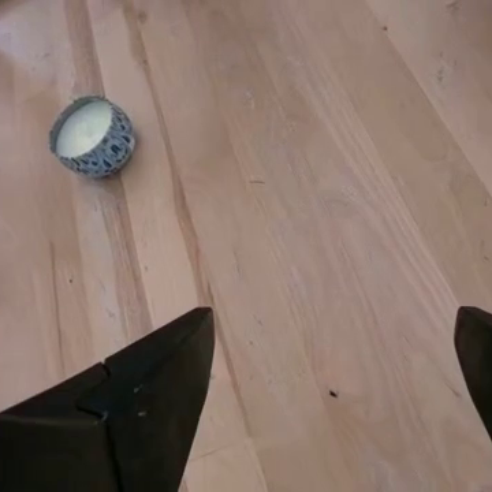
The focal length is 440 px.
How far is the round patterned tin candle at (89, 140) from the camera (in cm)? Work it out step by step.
Physical size ≈ 5.9 cm
Edges: (65, 165), (121, 110)
Size in the image = √((121 − 65)² + (165 − 110)²) = 78 px
Distance from the camera = focal length × physical size / size in the image = 440 × 5.9 / 78 = 33.3 cm
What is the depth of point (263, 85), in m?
0.350
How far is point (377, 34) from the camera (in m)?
0.337
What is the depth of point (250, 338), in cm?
28.0
